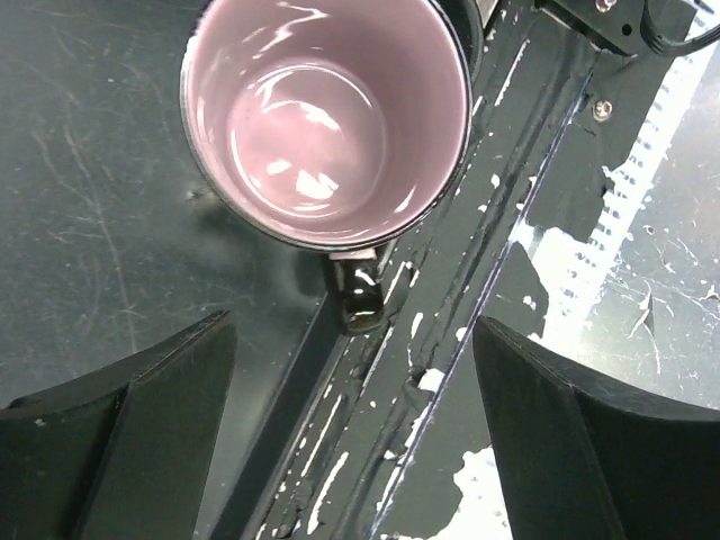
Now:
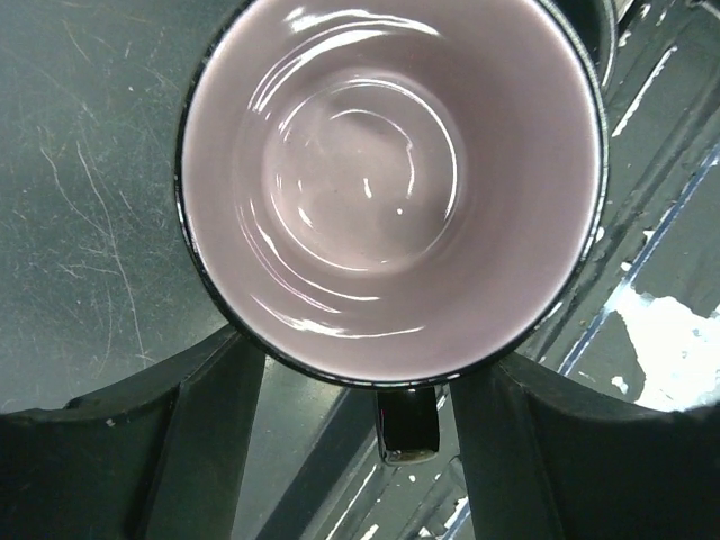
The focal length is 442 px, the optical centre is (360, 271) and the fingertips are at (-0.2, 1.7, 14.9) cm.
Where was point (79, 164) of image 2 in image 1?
[66, 144]
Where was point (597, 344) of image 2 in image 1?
[508, 271]
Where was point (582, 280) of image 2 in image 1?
[489, 220]
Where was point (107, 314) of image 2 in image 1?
[94, 274]
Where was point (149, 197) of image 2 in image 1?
[129, 169]
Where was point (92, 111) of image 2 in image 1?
[78, 100]
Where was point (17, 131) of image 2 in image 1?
[10, 118]
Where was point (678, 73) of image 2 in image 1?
[534, 58]
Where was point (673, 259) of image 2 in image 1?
[553, 197]
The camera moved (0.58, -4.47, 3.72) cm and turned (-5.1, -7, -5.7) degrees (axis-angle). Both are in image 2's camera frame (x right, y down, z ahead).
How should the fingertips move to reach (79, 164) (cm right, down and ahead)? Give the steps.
In image 1: (66, 144)
Lens distortion: small
Corrected for the turn = (66, 144) rotated by (5.1, 7, 5.7) degrees = (146, 85)
Shift in y = 85 - 164 = -79 px
Pixels from centre = 85 - 271 = -186 px
Depth = (focal length * move down - pixels from centre * move ahead) / shift = (442 * (-4.47) - (-186) * 3.72) / (-79) = (-1975.74 - (-691.92)) / (-79) = -1283.82 / (-79) = 16.3 cm
Right of the camera = (x - centre x) * depth / focal length = (79 - 360) * 16.3 / 442 = -10.4 cm
Down from the camera = (y - centre y) * depth / focal length = (164 - 271) * 16.3 / 442 = -3.9 cm
From the fingertips = (right, down, depth) - fingertips = (-10.4, -3.9, 16.3) - (-0.2, 1.7, 14.9) = (-10.2, -5.6, 1.4) cm
Would the fingertips close on that exact spot? no
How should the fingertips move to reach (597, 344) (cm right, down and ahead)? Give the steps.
In image 1: (508, 271)
Lens distortion: small
Corrected for the turn = (508, 271) rotated by (5.1, 7, 5.7) degrees = (573, 249)
Shift in y = 249 - 344 = -95 px
Pixels from centre = 249 - 271 = -22 px
Depth = (focal length * move down - pixels from centre * move ahead) / shift = (442 * (-4.47) - (-22) * 3.72) / (-95) = (-1975.74 - (-81.84)) / (-95) = -1893.9 / (-95) = 19.9 cm
Right of the camera: about 10.8 cm
Down from the camera: about 3.3 cm
From the fingertips = (right, down, depth) - fingertips = (10.8, 3.3, 19.9) - (-0.2, 1.7, 14.9) = (11.0, 1.6, 5.0) cm
Would the fingertips close on that exact spot? no
